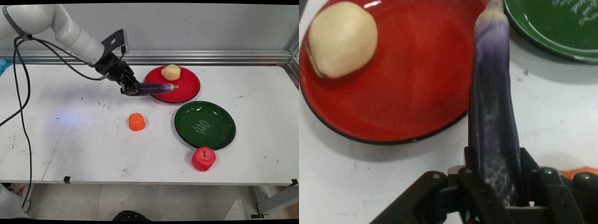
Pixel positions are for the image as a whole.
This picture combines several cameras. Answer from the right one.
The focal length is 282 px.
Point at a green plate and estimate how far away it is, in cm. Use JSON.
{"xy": [560, 28], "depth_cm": 35.2}
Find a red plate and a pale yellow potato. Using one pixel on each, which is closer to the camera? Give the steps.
Red plate: pixel (416, 79), depth ≈ 35.1 cm
Pale yellow potato: pixel (342, 38), depth ≈ 31.1 cm
Depths: 31.1 < 35.1
Answer: pale yellow potato
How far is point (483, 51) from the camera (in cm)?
18.2
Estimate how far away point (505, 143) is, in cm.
16.4
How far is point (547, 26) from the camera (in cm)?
35.6
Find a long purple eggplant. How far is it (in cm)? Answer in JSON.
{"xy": [493, 107], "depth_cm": 17.2}
